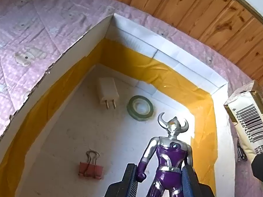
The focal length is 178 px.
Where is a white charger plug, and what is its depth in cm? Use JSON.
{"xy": [107, 93], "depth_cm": 27.8}
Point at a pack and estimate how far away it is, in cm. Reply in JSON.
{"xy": [252, 126], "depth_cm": 10.1}
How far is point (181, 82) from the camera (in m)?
0.305
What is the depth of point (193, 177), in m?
0.103
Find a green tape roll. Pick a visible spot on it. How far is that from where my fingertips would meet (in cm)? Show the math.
Where the fingertips would meet: at (158, 169), depth ≈ 13.1 cm
Green tape roll: at (141, 108), depth ≈ 31.3 cm
Forward = object depth - fingertip depth = 31.3 - 13.1 = 18.2 cm
Right of the fingertips ≈ -3.0 cm
Down from the fingertips ≈ -6.2 cm
Distance = √(forward² + right² + down²) = √(18.2² + (-3.0)² + (-6.2)²) = 19.5 cm
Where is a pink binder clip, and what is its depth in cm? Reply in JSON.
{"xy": [90, 167], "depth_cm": 22.0}
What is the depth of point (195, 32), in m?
0.554
